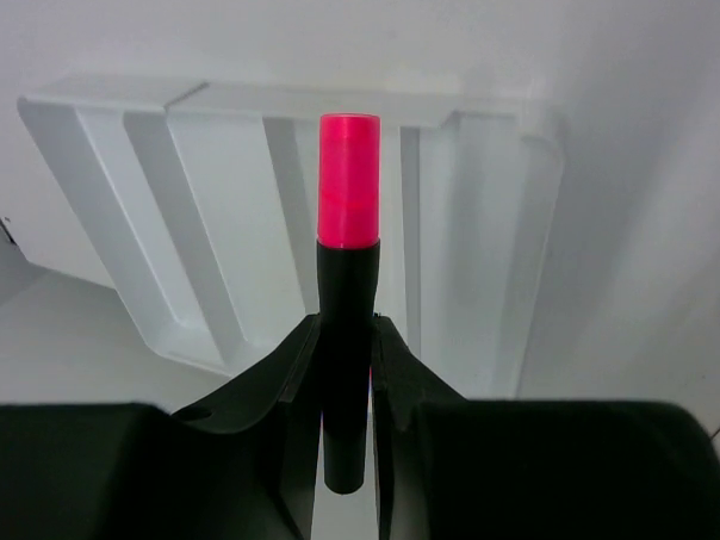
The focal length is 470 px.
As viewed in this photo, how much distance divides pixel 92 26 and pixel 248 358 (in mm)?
298

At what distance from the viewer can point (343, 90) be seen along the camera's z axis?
0.27m

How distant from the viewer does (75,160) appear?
36.7 cm

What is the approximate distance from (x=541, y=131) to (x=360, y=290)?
0.15 m

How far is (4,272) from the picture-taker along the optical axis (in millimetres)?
591

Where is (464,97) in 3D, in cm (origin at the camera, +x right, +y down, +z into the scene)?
(5.4, -9.0, 24.2)

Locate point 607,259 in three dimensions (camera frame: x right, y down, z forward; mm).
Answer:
(145, -6, 270)

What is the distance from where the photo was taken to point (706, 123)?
208mm

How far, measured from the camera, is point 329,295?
0.12 metres

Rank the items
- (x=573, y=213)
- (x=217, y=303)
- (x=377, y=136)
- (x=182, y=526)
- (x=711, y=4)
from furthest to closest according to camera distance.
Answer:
(x=217, y=303), (x=573, y=213), (x=711, y=4), (x=377, y=136), (x=182, y=526)

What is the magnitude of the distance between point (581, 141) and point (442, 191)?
8.0 cm

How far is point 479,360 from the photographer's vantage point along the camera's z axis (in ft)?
1.19

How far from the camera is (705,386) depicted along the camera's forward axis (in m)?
0.30

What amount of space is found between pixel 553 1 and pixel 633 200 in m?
0.11

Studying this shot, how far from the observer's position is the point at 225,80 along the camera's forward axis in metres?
0.29

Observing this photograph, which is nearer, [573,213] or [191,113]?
[573,213]

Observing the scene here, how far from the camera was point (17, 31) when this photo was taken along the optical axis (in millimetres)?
332

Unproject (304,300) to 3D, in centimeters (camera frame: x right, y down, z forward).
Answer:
(-4.4, 2.4, 36.9)

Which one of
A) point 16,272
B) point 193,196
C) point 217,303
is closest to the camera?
point 193,196

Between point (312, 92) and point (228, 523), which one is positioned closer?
point (228, 523)

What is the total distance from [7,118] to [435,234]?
37.8 cm

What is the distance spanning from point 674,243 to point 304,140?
0.22 metres

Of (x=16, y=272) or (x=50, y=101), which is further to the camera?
(x=16, y=272)
